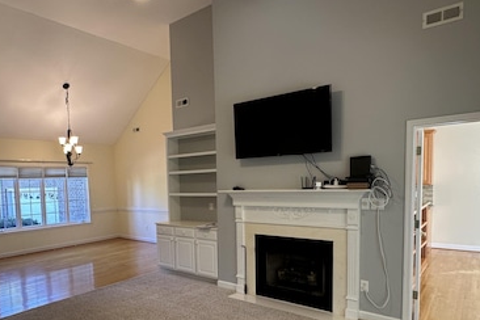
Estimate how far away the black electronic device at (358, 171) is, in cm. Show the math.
Opposite edges: (360, 155), (360, 183)
True span ≈ 28.7 cm
Span in pixels = 183 - 155 = 28 px
Focal length ≈ 340 px
Distance from the camera = focal length * true span / span in pixels = 340 * 28.7 / 28 = 348.5 cm
